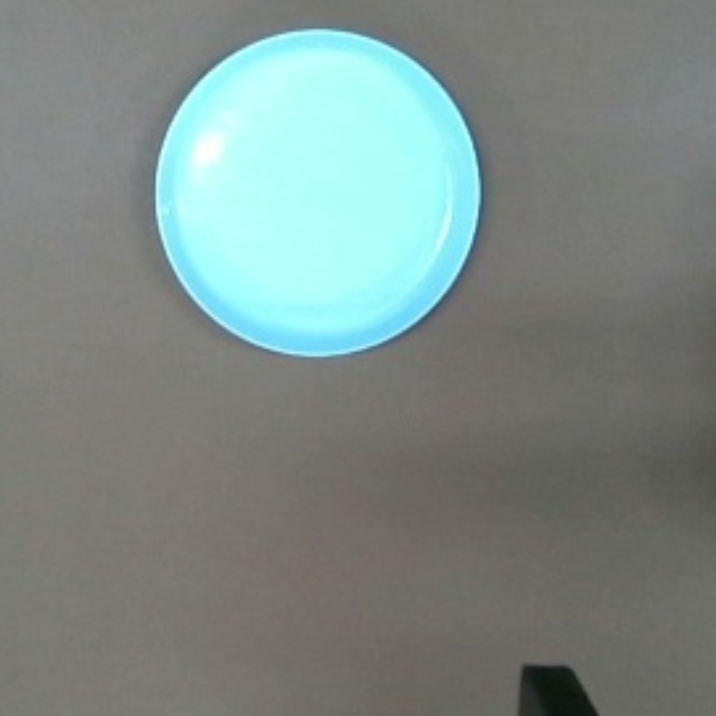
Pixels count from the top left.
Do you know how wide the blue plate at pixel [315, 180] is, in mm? roughly 186 millimeters
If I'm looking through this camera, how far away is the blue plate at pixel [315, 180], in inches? Estimated at 23.6 inches.
